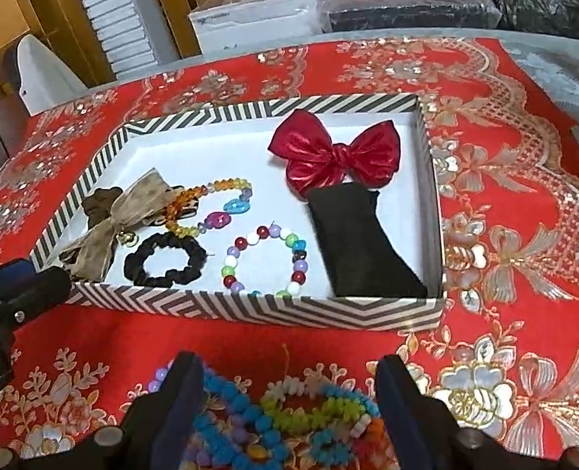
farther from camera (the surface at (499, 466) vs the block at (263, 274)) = not in frame
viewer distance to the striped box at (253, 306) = 22 centimeters
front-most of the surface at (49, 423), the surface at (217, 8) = the surface at (49, 423)
